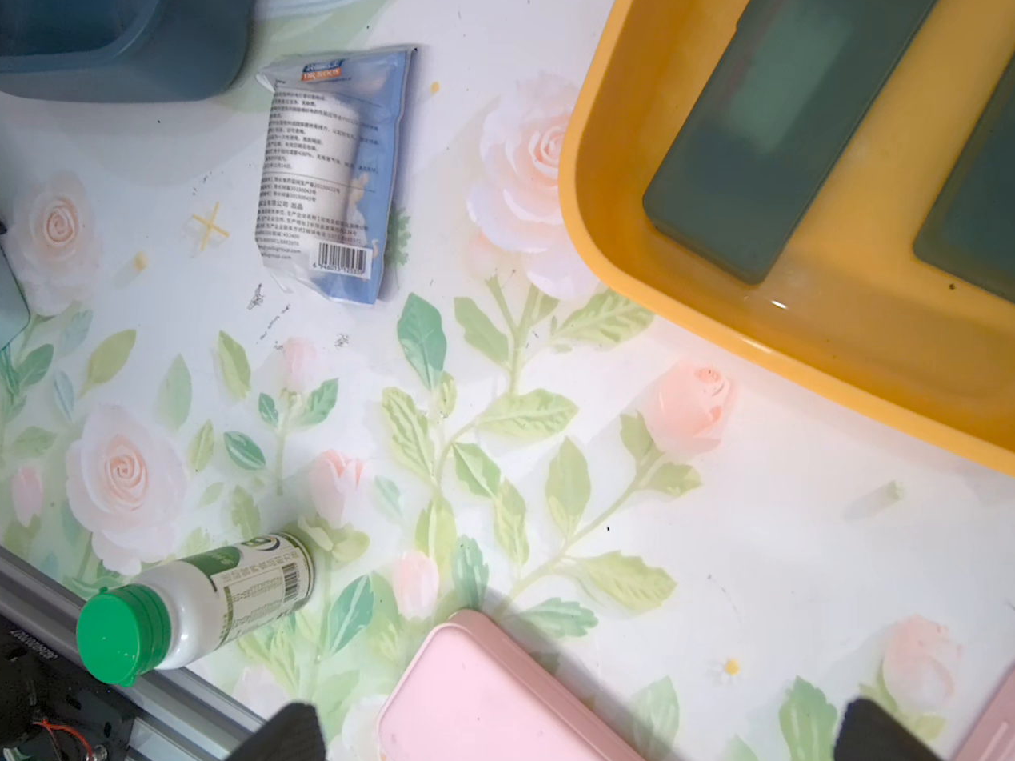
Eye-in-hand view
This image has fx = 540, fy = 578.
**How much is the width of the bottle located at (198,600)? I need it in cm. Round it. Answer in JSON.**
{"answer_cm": 5}

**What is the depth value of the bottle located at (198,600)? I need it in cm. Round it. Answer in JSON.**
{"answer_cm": 27}

